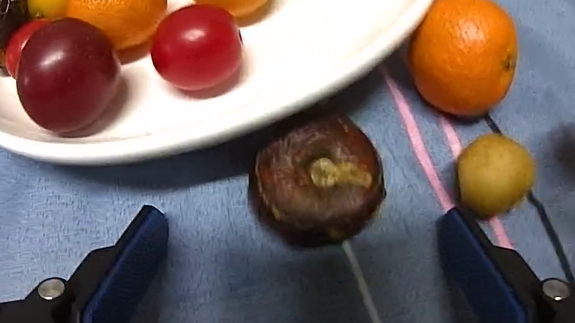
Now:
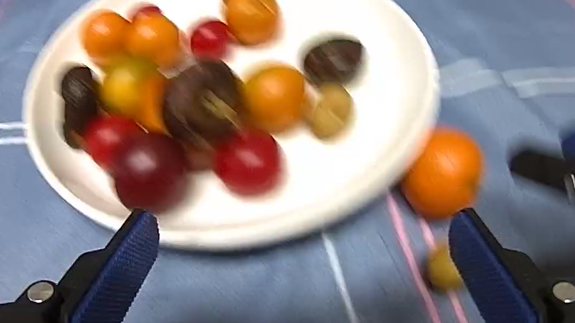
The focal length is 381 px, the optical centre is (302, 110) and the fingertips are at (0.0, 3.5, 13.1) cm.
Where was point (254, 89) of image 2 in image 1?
out of view
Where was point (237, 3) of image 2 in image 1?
out of view
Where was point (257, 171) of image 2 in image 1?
[204, 56]
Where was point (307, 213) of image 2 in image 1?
[273, 105]
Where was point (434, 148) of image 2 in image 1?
[451, 12]
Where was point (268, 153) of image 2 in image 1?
[218, 32]
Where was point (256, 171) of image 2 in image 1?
[203, 56]
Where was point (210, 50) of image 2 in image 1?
out of view
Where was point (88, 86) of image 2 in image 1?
out of view
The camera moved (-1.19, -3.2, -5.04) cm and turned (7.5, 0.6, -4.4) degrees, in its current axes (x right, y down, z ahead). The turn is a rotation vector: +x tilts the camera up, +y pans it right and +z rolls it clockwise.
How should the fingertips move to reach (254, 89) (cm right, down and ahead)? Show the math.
In image 1: out of view, so can't triangulate
Depth: about 19.4 cm
Right of the camera = (x - centre x) * depth / focal length = (254 - 302) * 19.4 / 381 = -2.4 cm
Down from the camera = (y - centre y) * depth / focal length = (89 - 110) * 19.4 / 381 = -1.1 cm
Offset = (right, down, depth) - fingertips = (-2.4, -1.1, 19.4) - (0.0, 3.5, 13.1) = (-2.4, -4.6, 6.3) cm
Is that point where the fingertips would close? no
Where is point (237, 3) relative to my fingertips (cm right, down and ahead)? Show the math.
In image 1: out of view, so can't triangulate
Depth: about 24.8 cm
Right of the camera: about -4.4 cm
Down from the camera: about -7.2 cm
Offset = (right, down, depth) - fingertips = (-4.4, -7.2, 24.8) - (0.0, 3.5, 13.1) = (-4.4, -10.7, 11.7) cm
Is that point where the fingertips would close? no
